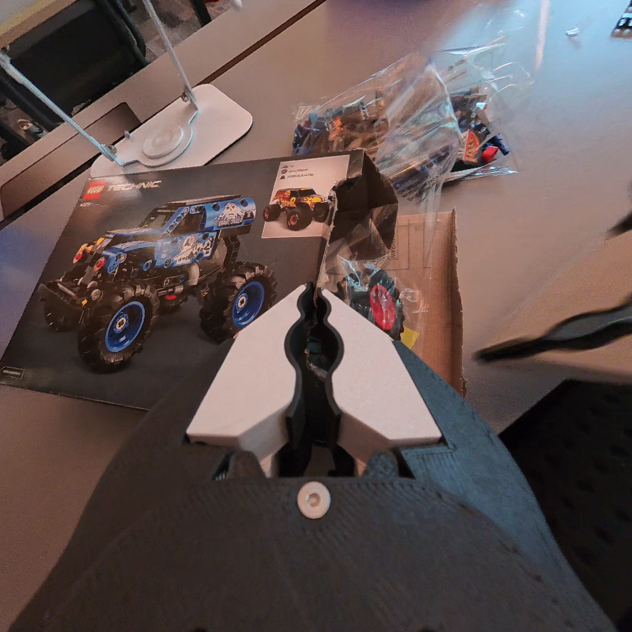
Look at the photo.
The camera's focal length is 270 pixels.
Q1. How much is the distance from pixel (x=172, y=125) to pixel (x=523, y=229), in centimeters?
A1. They're about 45.2 cm apart.

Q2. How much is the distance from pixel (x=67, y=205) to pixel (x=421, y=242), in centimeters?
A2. They're about 48.5 cm apart.

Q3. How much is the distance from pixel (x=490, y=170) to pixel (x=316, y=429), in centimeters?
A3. They're about 27.9 cm apart.

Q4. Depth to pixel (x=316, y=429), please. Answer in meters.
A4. The camera is 0.140 m from pixel (x=316, y=429).

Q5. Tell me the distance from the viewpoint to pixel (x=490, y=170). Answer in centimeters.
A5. The depth is 24.9 cm.

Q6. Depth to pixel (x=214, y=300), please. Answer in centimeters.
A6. Its depth is about 16.4 cm.

